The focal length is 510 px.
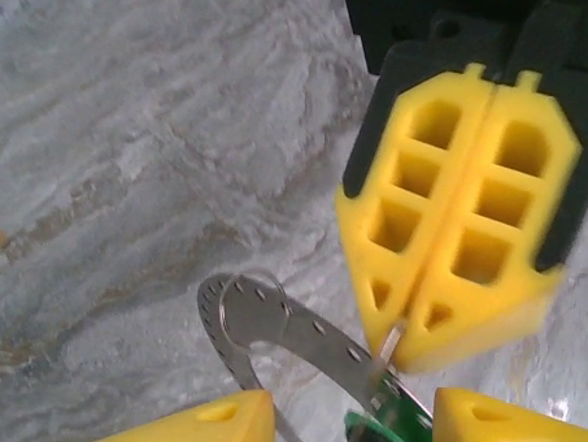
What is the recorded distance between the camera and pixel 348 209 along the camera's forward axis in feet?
0.365

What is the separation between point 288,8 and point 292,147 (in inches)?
8.81

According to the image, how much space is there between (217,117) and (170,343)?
238mm

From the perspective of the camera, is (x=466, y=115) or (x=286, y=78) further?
(x=286, y=78)

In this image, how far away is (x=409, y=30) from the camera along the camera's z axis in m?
0.131

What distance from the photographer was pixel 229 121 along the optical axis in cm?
52.9

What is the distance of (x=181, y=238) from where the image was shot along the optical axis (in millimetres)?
454

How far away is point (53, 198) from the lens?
0.480 metres

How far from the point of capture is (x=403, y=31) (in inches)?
5.26

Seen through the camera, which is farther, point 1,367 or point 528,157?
point 1,367

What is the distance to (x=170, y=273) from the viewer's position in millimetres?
436

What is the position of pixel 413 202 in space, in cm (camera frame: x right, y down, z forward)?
(2.5, -0.4, 10.6)

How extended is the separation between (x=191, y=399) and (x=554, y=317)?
296 mm

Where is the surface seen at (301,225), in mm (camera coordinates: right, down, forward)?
(8, 4, 458)

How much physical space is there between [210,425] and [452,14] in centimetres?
10.0

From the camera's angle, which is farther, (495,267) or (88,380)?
(88,380)

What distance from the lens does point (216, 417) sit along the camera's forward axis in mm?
81

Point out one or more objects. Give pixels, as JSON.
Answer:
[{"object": "keyring", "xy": [264, 320]}]
